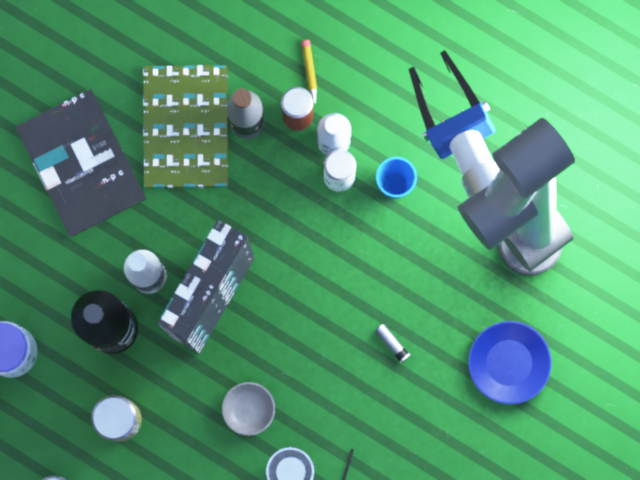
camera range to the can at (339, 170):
3.47 m.
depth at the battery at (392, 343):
3.55 m.
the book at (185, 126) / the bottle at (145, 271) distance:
0.33 m.
